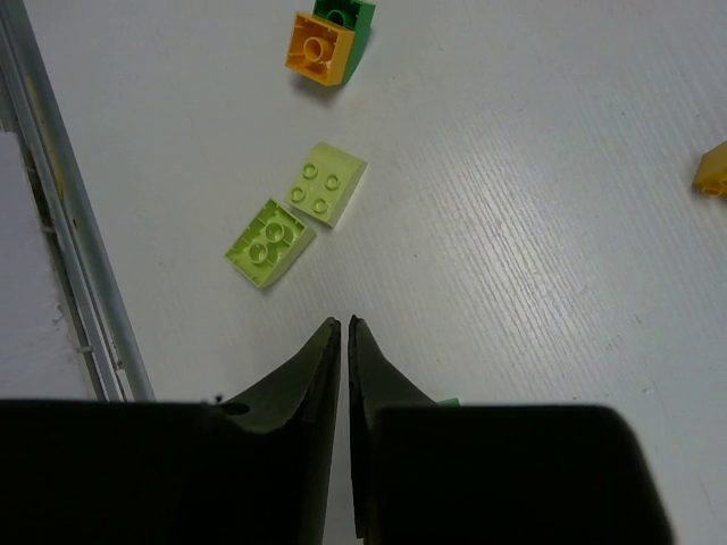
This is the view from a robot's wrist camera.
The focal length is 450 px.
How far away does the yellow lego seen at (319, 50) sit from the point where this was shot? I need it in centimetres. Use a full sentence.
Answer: The yellow lego seen at (319, 50) appears at a camera distance of 27.2cm.
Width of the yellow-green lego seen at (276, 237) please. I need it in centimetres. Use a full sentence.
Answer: The real width of the yellow-green lego seen at (276, 237) is roughly 4.8cm.
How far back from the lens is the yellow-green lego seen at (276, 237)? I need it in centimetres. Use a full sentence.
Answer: The distance between the camera and the yellow-green lego seen at (276, 237) comes out to 28.3cm.
